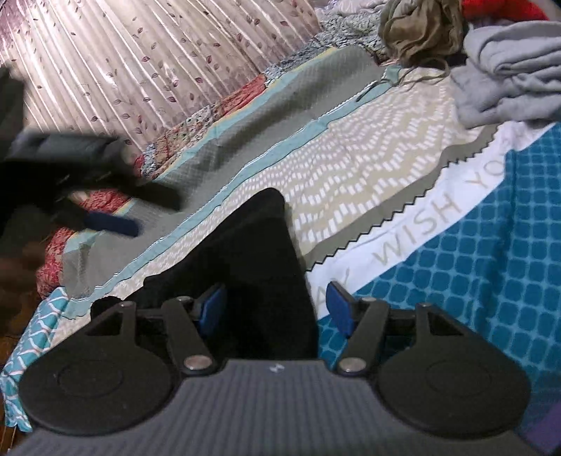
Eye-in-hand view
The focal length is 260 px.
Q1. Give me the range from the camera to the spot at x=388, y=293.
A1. About 154 mm from the camera.

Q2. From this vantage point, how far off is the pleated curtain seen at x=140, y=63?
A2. About 1088 mm from the camera.

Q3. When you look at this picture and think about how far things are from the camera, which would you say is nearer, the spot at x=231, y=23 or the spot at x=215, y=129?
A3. The spot at x=215, y=129 is closer.

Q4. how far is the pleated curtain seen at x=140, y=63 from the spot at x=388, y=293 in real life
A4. My estimate is 1551 mm.

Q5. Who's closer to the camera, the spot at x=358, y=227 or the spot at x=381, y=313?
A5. The spot at x=381, y=313 is closer.

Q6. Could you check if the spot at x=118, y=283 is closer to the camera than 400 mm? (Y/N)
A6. N.

